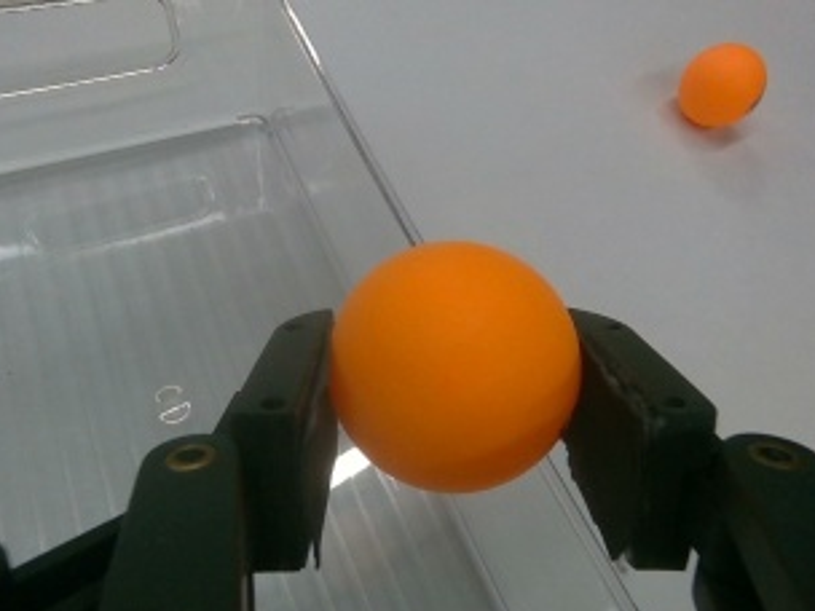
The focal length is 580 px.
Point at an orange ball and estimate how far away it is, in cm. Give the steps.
Location: (725, 73)
Edge pixels: (722, 44), (722, 124)
Span in the image = 124 - 44 = 80 px
Physical span ≈ 3.8 cm
Distance from the camera = focal length · physical span / span in the image = 580 · 3.8 / 80 = 27.6 cm
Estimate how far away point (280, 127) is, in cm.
27.0
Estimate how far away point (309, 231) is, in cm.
24.6
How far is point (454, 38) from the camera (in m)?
0.317
